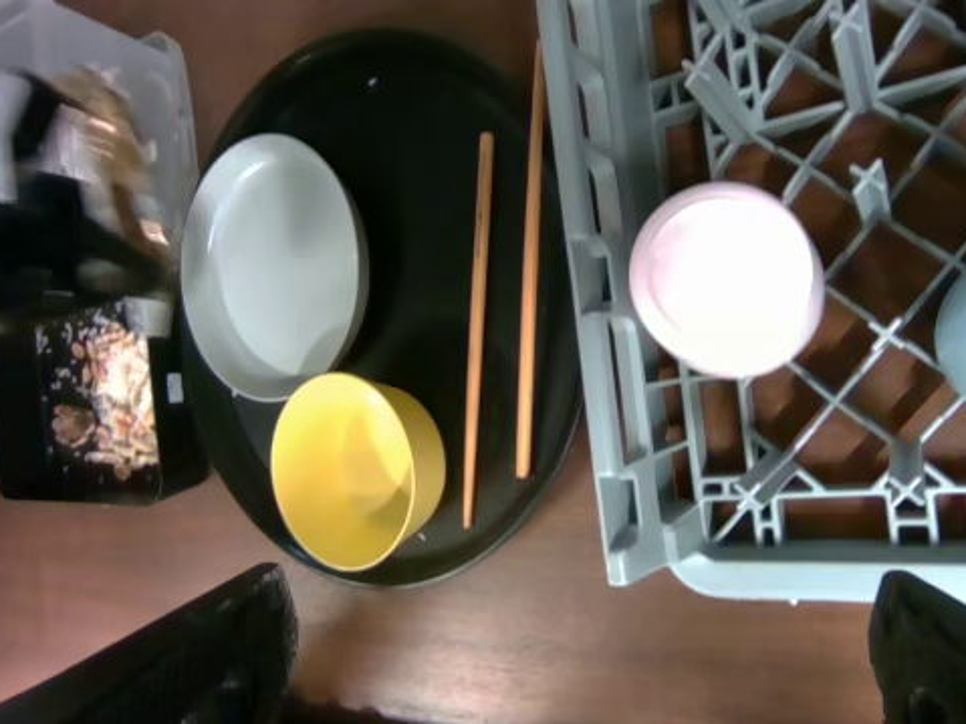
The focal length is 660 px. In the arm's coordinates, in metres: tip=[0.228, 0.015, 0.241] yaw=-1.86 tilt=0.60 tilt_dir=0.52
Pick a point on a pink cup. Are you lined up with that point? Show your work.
Pink cup: at (727, 265)
Spot straight below the gripper: (807, 421)
Error right in the image ≈ -0.009 m
Error up in the image ≈ 0.062 m
Image right, in the arm's axes = (cos(yaw), sin(yaw)) = (cos(-1.86), sin(-1.86)) = (-0.285, -0.958)
Image up, in the arm's axes = (-sin(yaw), cos(yaw)) = (0.958, -0.285)
Move = error right × image right + error up × image up = -0.009 × (-0.285, -0.958) + 0.062 × (0.958, -0.285) = (0.062, -0.009) m
New position = tip + move = (0.228, 0.015) + (0.062, -0.009) = (0.290, 0.006) m
Length of the move = √(0.062² + (-0.009)²) = 0.063 m
Lined up (within 0.02 m)? 0.063 ≥ 0.02, so no
